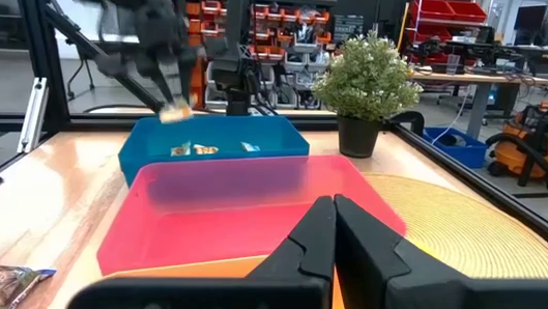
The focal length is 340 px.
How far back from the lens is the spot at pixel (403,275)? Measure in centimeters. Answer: 5.7
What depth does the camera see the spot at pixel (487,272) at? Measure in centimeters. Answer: 33.4
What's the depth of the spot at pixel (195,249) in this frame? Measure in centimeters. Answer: 36.6
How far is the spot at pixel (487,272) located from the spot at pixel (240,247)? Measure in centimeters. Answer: 26.2
